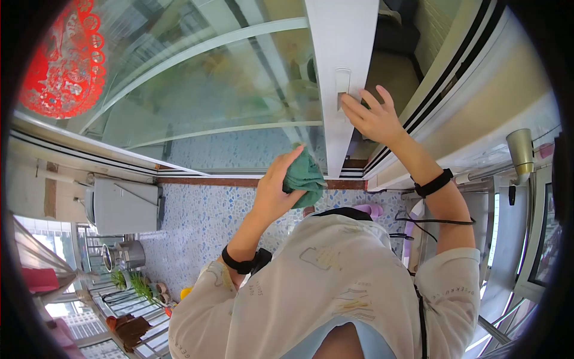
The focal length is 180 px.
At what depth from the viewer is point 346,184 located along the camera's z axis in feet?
4.502

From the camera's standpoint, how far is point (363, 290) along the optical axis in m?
0.214

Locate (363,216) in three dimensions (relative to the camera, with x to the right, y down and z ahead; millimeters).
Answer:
(213, 105, 470)

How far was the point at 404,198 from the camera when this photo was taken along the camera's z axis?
1.272 meters

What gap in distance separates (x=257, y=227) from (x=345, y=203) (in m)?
1.182

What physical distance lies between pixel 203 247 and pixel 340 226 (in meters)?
1.583

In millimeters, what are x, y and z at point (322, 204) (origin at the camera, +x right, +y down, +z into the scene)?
(275, 195, 1388)

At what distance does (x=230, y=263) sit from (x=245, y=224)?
0.098m

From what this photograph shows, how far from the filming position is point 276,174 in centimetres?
29.2

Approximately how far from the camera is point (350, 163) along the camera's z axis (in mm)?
1517

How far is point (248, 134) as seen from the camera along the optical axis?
5.345 ft

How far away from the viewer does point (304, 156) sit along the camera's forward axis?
0.990ft

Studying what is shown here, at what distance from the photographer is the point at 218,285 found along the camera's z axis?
0.881 ft

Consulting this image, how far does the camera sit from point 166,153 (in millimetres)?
1713

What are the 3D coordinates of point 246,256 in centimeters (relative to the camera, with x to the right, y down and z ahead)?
(-8.1, 15.5, 33.8)

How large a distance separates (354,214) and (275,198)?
10.67 inches

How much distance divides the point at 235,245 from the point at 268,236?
114.7 cm
